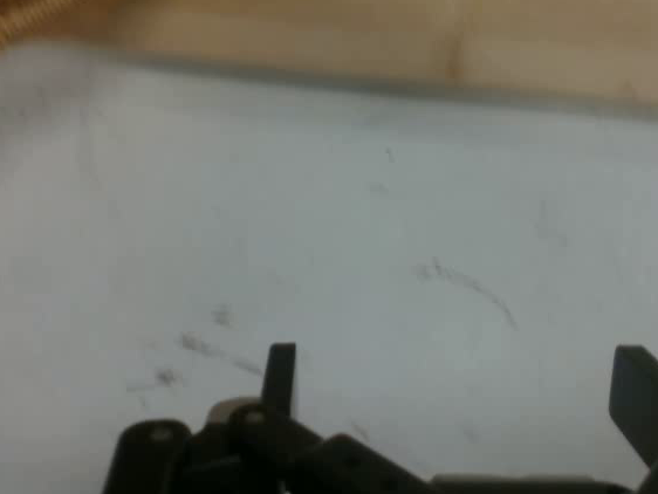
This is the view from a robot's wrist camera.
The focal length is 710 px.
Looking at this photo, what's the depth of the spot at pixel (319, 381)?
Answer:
Around 35.4 cm.
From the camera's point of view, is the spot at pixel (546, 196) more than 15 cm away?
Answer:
Yes.
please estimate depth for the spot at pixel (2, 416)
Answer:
Around 37.4 cm.
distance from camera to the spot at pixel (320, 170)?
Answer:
Around 35.0 cm.
